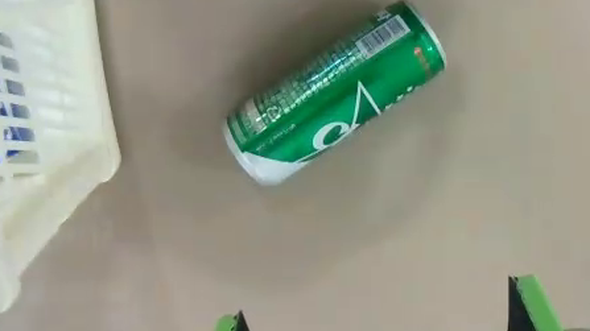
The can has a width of 4.6 centimeters.
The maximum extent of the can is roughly 13.1 centimeters.
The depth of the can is 26.0 centimeters.
